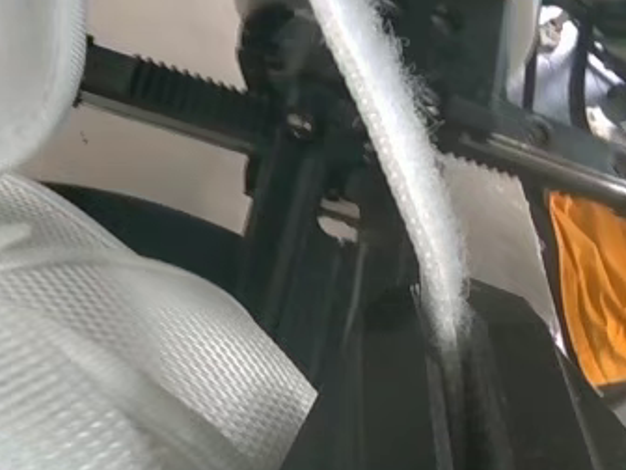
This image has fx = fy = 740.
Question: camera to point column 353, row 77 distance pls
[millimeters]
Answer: around 77 mm

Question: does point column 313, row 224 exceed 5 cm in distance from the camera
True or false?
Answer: true

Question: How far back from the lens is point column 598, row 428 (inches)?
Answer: around 2.5 in

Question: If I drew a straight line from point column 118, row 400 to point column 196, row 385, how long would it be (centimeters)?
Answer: around 1.7 cm

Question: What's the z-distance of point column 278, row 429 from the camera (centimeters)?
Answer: around 9.0 cm

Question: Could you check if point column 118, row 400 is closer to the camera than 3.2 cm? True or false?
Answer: false

